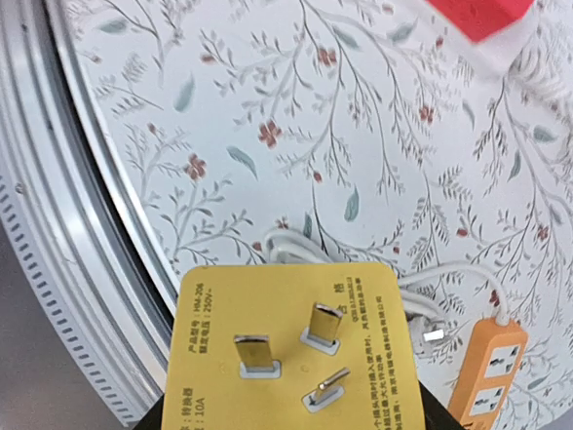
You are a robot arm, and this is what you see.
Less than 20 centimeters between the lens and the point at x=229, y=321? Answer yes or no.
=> yes
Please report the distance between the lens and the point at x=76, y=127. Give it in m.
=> It's roughly 0.257 meters from the lens.
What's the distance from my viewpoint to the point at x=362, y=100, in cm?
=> Its depth is about 23.7 centimeters.
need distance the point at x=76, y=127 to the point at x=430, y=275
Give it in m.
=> The distance is about 0.338 meters.
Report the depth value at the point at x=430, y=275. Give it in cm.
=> Roughly 25.5 centimeters from the viewpoint.
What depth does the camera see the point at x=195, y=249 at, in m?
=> It's about 0.264 meters away.
